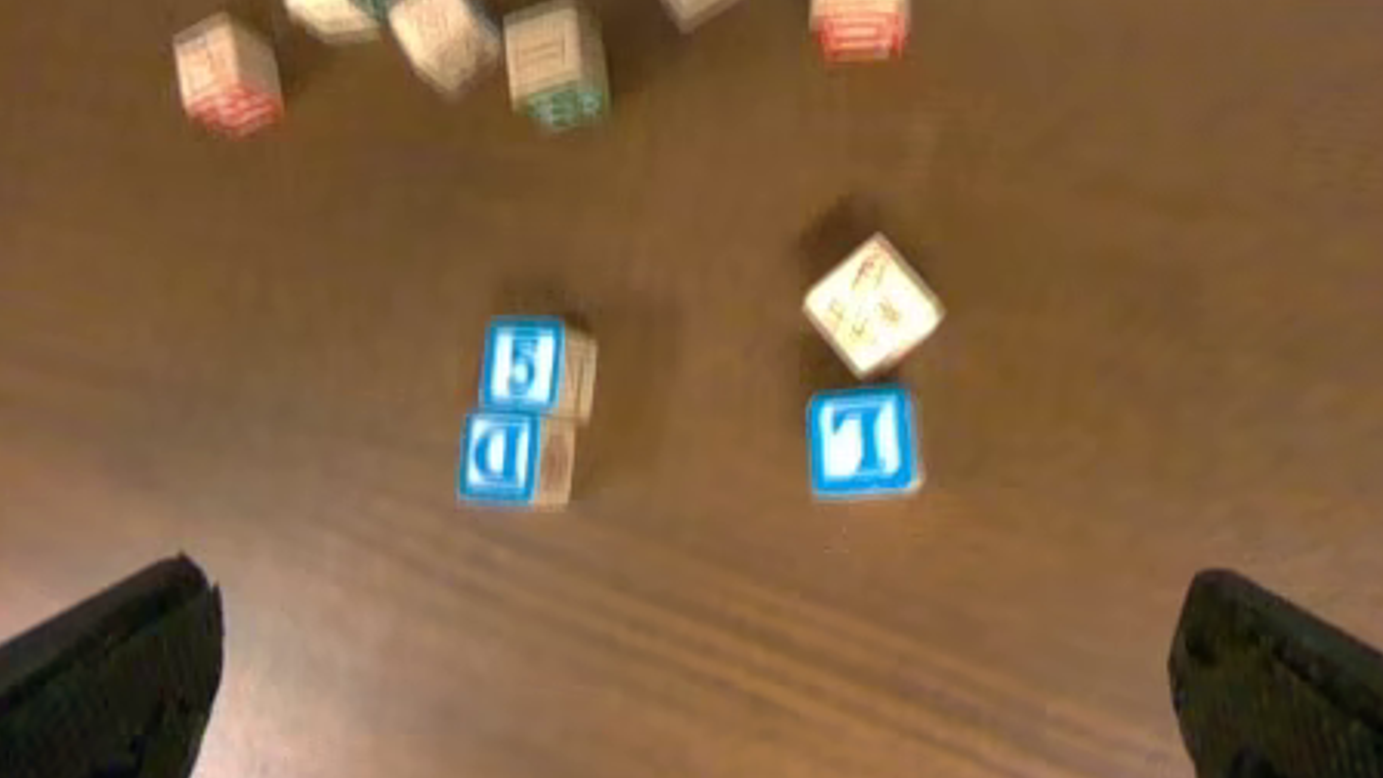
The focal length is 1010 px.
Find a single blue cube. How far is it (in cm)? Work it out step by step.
Location: (862, 443)
Edges: (857, 389), (866, 494)
Size in the image = √((866 − 857)² + (494 − 389)²) = 105 px
Actual size ≈ 3.2 cm
Depth = focal length × actual size ÷ size in the image = 1010 × 3.2 ÷ 105 = 30.8 cm
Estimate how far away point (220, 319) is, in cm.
43.7
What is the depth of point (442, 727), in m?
0.361
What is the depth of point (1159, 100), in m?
0.341
